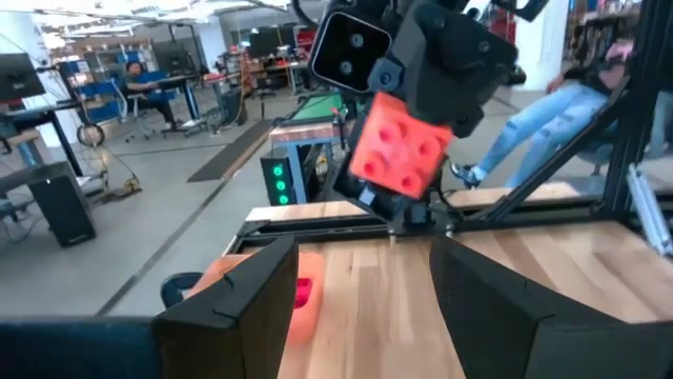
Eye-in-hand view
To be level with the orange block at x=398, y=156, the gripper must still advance 4.5 cm.
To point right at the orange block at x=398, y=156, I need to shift 1.5 cm right and 2.1 cm up.
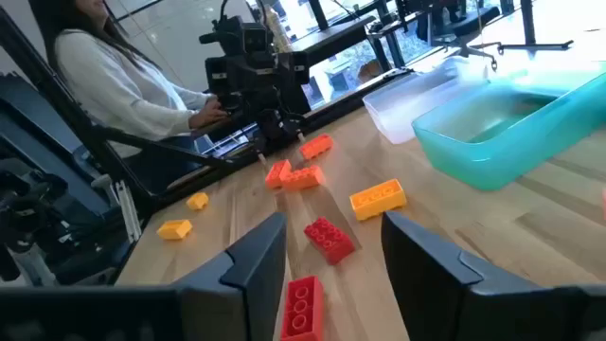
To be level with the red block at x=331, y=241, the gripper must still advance 20.2 cm.
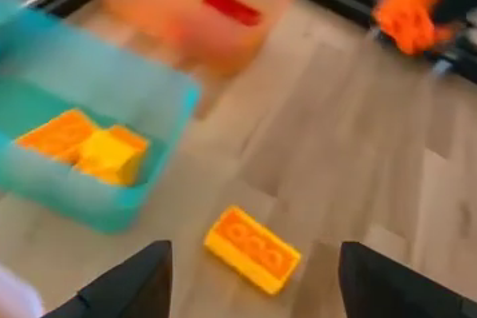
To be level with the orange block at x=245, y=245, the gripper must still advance 18.9 cm.
